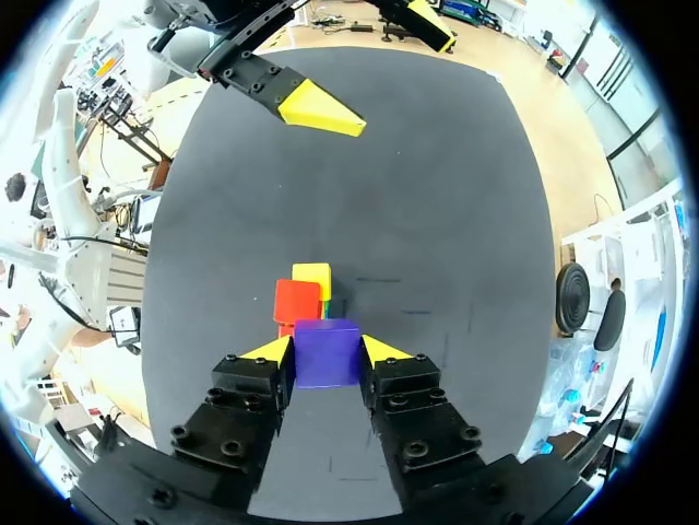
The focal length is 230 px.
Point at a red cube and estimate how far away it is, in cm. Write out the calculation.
Pixel: (297, 298)
Edge pixels: (274, 301), (321, 304)
Span in the image = √((321 − 274)² + (304 − 301)²) = 47 px
Physical span ≈ 3.2 cm
Distance = focal length × physical span ÷ span in the image = 230 × 3.2 ÷ 47 = 15.7 cm
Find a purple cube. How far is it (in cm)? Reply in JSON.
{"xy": [326, 343], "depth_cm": 9.3}
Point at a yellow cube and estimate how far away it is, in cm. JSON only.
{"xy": [314, 272], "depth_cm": 18.5}
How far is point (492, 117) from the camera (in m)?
0.300
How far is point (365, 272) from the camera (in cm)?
27.0
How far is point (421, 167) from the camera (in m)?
0.289
